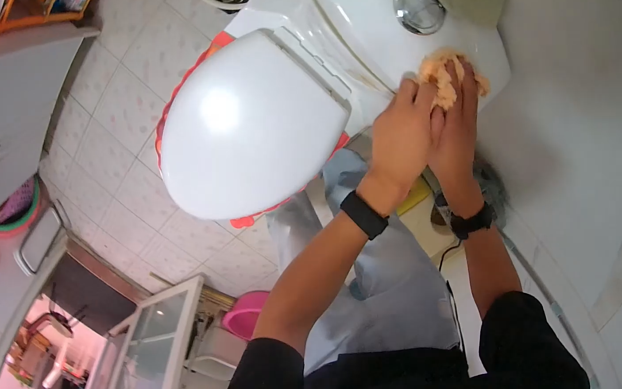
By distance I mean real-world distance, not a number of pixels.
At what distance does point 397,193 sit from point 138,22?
1.061 meters

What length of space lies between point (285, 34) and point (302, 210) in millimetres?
548

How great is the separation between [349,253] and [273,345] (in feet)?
0.443

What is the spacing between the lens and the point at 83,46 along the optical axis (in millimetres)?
690

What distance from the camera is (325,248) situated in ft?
0.971

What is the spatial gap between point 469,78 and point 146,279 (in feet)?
6.289

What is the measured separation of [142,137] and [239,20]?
30.28 inches

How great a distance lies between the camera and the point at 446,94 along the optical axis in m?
0.276

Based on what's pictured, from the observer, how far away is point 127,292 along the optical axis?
1507 millimetres

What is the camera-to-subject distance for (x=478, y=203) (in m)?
0.317

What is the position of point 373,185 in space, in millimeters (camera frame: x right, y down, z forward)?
(71, -10, 302)

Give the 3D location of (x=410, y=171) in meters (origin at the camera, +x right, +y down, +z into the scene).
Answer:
(0.112, -0.024, 0.291)

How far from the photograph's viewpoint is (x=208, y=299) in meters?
1.526

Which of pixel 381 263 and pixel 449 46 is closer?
pixel 449 46

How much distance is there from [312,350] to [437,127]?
44.7 centimetres

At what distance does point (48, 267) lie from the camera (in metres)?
1.341

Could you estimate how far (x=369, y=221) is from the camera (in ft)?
0.994

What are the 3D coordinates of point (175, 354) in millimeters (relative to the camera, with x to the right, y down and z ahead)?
(-612, 750, 986)

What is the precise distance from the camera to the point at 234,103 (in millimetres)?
510
